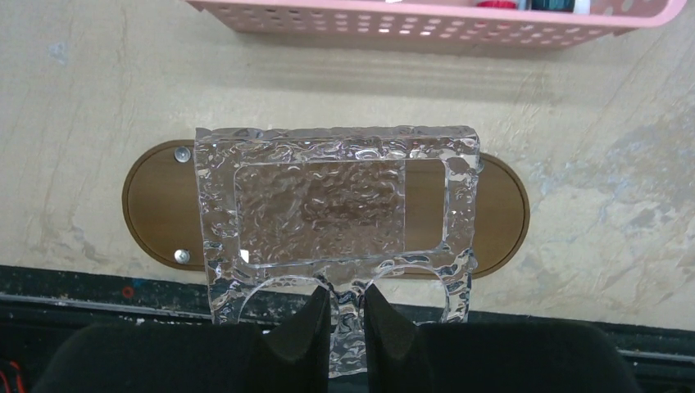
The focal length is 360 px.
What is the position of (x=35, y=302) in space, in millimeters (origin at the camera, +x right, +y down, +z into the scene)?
(-278, 89, 307)

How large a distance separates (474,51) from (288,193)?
0.226 metres

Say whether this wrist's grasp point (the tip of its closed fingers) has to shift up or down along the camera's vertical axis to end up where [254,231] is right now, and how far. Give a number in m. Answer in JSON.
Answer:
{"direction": "up", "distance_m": 0.025}

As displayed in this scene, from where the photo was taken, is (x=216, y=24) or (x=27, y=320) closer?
(x=216, y=24)

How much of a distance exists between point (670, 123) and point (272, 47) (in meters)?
0.327

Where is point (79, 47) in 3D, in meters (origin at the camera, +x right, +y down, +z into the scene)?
(-0.214, -0.121, 0.275)

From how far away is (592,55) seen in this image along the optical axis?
0.279 m

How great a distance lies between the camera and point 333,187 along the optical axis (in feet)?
0.407

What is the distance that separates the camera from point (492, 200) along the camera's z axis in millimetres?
268

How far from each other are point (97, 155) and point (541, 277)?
1.268 feet

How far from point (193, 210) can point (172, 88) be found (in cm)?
9.9

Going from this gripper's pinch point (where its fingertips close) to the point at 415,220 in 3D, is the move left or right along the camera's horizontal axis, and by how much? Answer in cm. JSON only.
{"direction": "right", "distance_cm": 2.5}

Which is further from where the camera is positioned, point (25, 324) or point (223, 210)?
point (25, 324)

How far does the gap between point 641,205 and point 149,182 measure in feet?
1.307

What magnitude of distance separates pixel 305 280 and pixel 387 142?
0.189ft

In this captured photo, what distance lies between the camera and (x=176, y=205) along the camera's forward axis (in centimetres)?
26.8

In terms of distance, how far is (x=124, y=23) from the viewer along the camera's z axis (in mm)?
273

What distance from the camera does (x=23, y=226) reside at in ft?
0.972

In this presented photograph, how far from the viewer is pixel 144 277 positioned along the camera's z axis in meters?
0.304

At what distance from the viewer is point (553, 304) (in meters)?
0.310

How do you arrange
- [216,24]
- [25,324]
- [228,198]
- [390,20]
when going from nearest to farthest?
1. [228,198]
2. [390,20]
3. [216,24]
4. [25,324]

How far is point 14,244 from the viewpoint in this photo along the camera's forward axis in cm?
29.9

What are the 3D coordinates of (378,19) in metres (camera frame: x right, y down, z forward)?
(0.015, -0.111, 0.216)

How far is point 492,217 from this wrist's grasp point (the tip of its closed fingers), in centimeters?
16.6

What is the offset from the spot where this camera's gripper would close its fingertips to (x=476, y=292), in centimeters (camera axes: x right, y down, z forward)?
(10.9, 4.4, 16.2)

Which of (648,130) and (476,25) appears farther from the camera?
(648,130)

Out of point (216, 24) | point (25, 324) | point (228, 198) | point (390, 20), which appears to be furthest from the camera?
point (25, 324)
